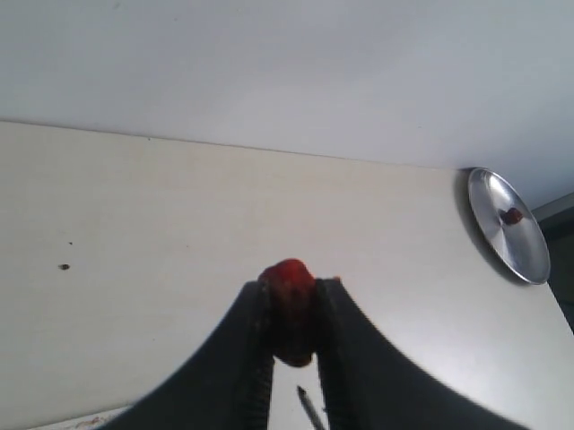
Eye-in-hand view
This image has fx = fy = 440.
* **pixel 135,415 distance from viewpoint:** 63 millimetres
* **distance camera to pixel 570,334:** 685 millimetres
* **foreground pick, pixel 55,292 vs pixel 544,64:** pixel 55,292
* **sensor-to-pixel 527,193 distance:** 1019 millimetres
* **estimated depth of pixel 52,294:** 277 millimetres
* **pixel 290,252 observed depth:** 412 millimetres
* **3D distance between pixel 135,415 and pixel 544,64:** 536 millimetres
